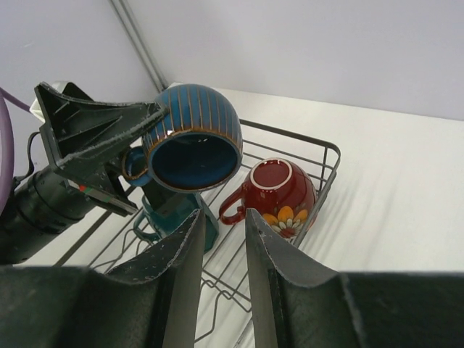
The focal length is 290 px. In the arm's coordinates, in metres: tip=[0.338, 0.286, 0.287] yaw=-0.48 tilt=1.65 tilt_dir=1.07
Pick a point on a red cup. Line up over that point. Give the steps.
Red cup: pixel (278, 188)
Where the gripper would land: (283, 346)
Gap right in the image ≈ 0.026 m
Gap up in the image ≈ 0.149 m
Image right, in the arm's axes = (cos(yaw), sin(yaw)) = (cos(-0.48), sin(-0.48)) = (0.887, -0.462)
Image up, in the arm's axes = (-sin(yaw), cos(yaw)) = (0.462, 0.887)
Move = gap right · image right + gap up · image up = 0.026 · (0.887, -0.462) + 0.149 · (0.462, 0.887) = (0.092, 0.120) m
New position = tip + move = (0.338, 0.286) + (0.092, 0.120) = (0.430, 0.406) m
Length of the move = √(0.092² + 0.120²) = 0.151 m
Lined up to begin with (within 0.02 m)? 0.151 ≥ 0.02, so no
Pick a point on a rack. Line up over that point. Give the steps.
Rack: pixel (225, 300)
Where the gripper would land: (283, 346)
Gap right in the image ≈ -0.072 m
Gap up in the image ≈ 0.060 m
Image right, in the arm's axes = (cos(yaw), sin(yaw)) = (cos(-0.48), sin(-0.48)) = (0.887, -0.462)
Image up, in the arm's axes = (-sin(yaw), cos(yaw)) = (0.462, 0.887)
Move = gap right · image right + gap up · image up = -0.072 · (0.887, -0.462) + 0.060 · (0.462, 0.887) = (-0.036, 0.086) m
New position = tip + move = (0.338, 0.286) + (-0.036, 0.086) = (0.302, 0.372) m
Length of the move = √((-0.036)² + 0.086²) = 0.093 m
Lined up to begin with (within 0.02 m)? 0.093 ≥ 0.02, so no
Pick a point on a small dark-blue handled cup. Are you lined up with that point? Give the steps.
Small dark-blue handled cup: pixel (192, 148)
Where the gripper would land: (283, 346)
Gap right in the image ≈ -0.044 m
Gap up in the image ≈ 0.117 m
Image right, in the arm's axes = (cos(yaw), sin(yaw)) = (cos(-0.48), sin(-0.48)) = (0.887, -0.462)
Image up, in the arm's axes = (-sin(yaw), cos(yaw)) = (0.462, 0.887)
Move = gap right · image right + gap up · image up = -0.044 · (0.887, -0.462) + 0.117 · (0.462, 0.887) = (0.015, 0.124) m
New position = tip + move = (0.338, 0.286) + (0.015, 0.124) = (0.353, 0.410) m
Length of the move = √(0.015² + 0.124²) = 0.125 m
Lined up (within 0.02 m)? 0.125 ≥ 0.02, so no
